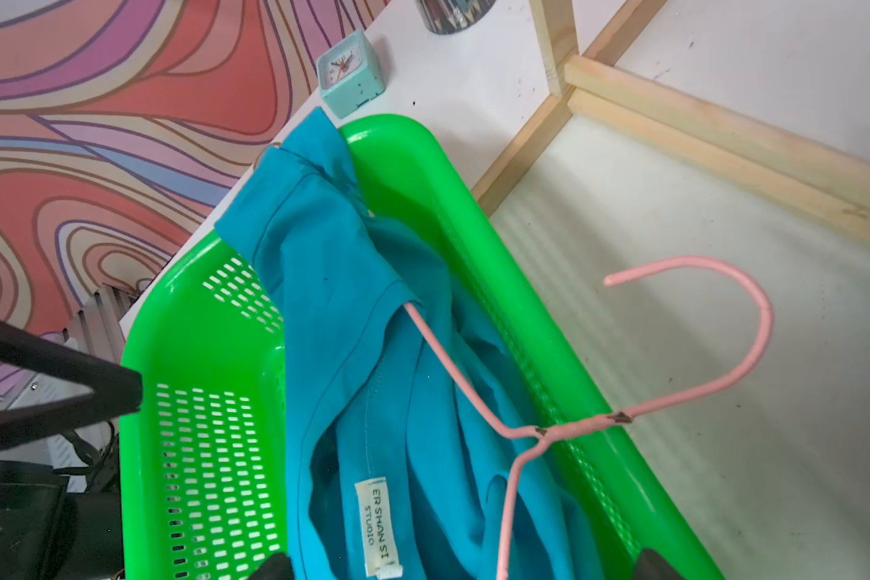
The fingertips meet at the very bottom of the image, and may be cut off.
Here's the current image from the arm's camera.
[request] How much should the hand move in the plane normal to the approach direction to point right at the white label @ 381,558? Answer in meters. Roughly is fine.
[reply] It's 0.04m to the left and 0.08m down in the gripper's frame.
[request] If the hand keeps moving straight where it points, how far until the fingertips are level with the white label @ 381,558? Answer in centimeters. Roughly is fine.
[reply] I'd say 7cm.
